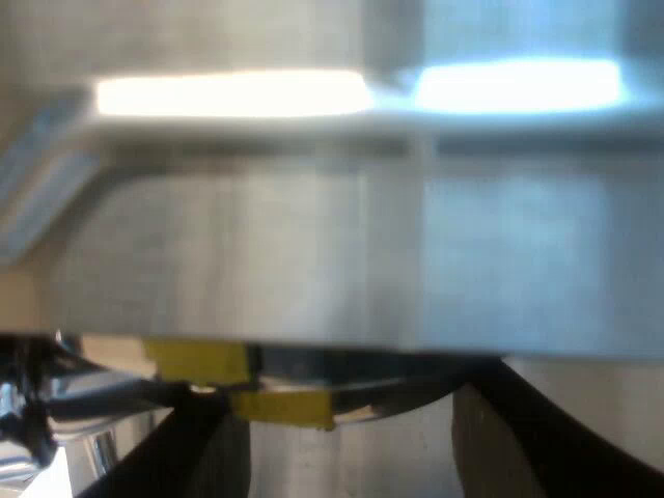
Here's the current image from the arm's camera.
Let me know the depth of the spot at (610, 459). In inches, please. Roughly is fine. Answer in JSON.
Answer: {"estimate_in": 3}
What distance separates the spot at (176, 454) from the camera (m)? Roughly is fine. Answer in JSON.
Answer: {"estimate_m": 0.08}
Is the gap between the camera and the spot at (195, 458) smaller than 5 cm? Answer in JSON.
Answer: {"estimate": false}
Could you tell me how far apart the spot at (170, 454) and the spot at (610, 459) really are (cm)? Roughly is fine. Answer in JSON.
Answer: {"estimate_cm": 6}
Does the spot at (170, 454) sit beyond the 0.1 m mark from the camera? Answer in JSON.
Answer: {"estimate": false}
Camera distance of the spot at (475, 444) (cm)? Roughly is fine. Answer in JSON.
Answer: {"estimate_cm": 11}
